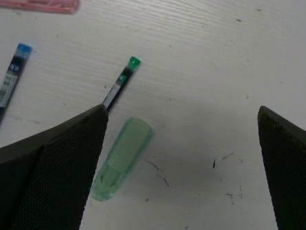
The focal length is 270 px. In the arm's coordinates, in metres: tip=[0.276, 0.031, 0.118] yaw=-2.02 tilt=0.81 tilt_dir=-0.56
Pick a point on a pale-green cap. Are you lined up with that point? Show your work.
Pale-green cap: at (120, 158)
Where the gripper would land if it went straight down: (173, 88)
Error right in the picture ≈ -0.050 m
Error up in the picture ≈ -0.063 m
Picture right, in the arm's axes = (cos(yaw), sin(yaw)) = (cos(-2.02), sin(-2.02)) = (-0.434, -0.901)
Picture up, in the arm's axes = (-sin(yaw), cos(yaw)) = (0.901, -0.434)
Move = error right · picture right + error up · picture up = -0.050 · (-0.434, -0.901) + (-0.063) · (0.901, -0.434) = (-0.035, 0.072) m
Target = tip + move = (0.276, 0.031) + (-0.035, 0.072) = (0.241, 0.103) m
Length of the move = √((-0.035)² + 0.072²) = 0.080 m
Lined up (within 0.02 m)? 0.080 ≥ 0.02, so no
